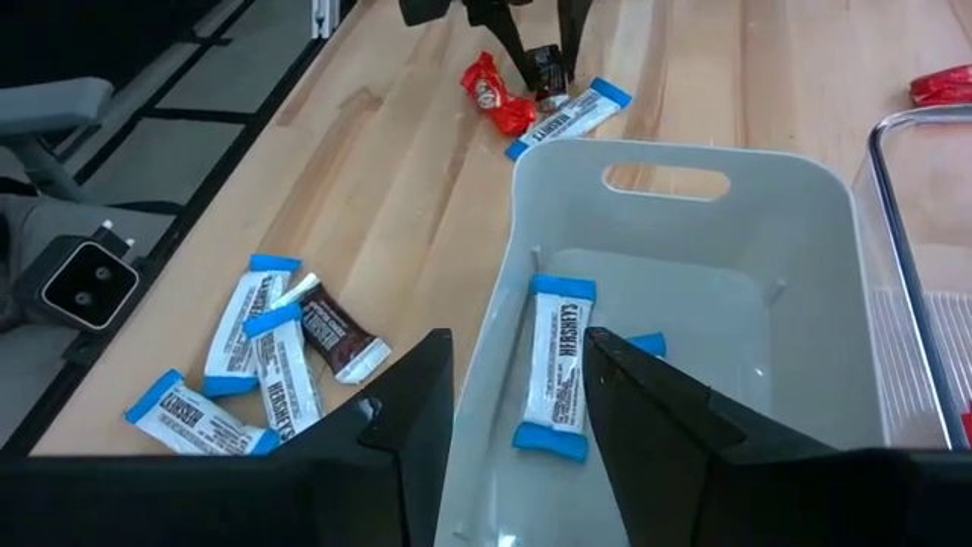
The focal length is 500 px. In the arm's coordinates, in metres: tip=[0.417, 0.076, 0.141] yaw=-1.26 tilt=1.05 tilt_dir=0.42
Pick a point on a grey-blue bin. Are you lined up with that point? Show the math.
Grey-blue bin: pixel (685, 228)
Spot straight below the gripper: (562, 509)
Error right in the picture ≈ 0.076 m
Error up in the picture ≈ 0.123 m
Picture right, in the arm's axes = (cos(yaw), sin(yaw)) = (cos(-1.26), sin(-1.26)) = (0.306, -0.952)
Picture up, in the arm's axes = (-sin(yaw), cos(yaw)) = (0.952, 0.306)
Move = error right × picture right + error up × picture up = 0.076 × (0.306, -0.952) + 0.123 × (0.952, 0.306) = (0.140, -0.035) m
Target = tip + move = (0.417, 0.076) + (0.140, -0.035) = (0.557, 0.041) m
Distance to move = √(0.140² + (-0.035)²) = 0.144 m
Lined up (within 0.02 m)? 0.144 ≥ 0.02, so no
